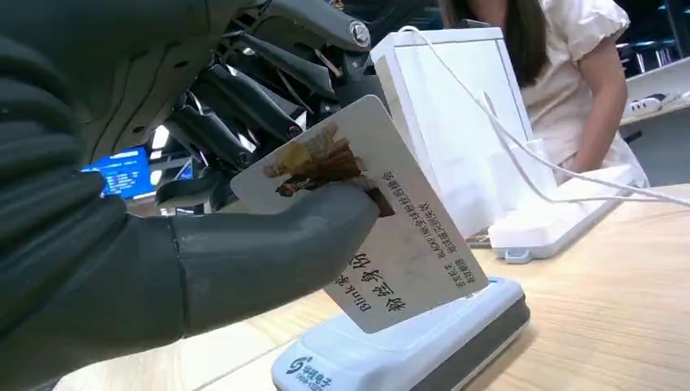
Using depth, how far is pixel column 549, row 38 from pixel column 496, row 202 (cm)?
The distance is about 45.9 centimetres.
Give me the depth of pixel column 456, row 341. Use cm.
Its depth is about 15.5 centimetres.
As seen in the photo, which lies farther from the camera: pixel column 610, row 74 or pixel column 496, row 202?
Pixel column 610, row 74 lies farther out.
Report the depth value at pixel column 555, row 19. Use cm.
I'd estimate 65.0 centimetres.
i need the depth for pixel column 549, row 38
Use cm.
That's 66.6 centimetres.
